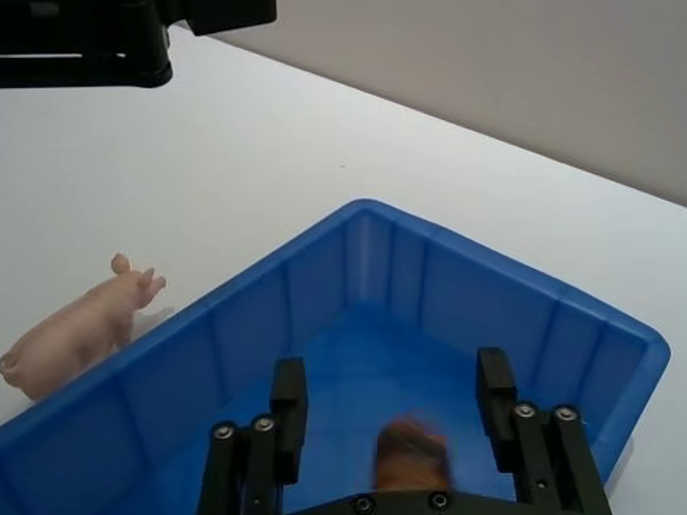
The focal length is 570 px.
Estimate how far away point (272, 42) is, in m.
0.669
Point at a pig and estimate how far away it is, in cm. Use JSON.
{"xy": [93, 327], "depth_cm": 28.0}
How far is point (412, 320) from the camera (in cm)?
33.8
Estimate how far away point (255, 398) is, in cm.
29.3
